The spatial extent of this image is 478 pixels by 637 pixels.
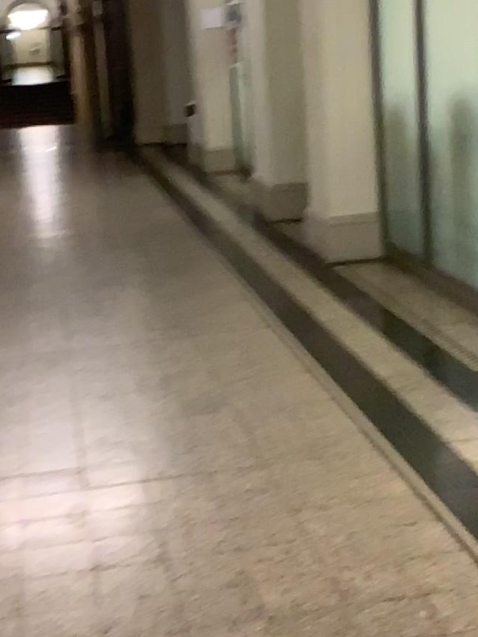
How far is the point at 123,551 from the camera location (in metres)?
3.38

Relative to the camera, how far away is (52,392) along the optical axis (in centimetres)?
486

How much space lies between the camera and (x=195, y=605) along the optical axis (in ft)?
10.0

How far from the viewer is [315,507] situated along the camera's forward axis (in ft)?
11.9

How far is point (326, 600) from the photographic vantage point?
3.05 meters

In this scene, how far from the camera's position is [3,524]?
362 cm

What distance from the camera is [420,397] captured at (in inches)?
178
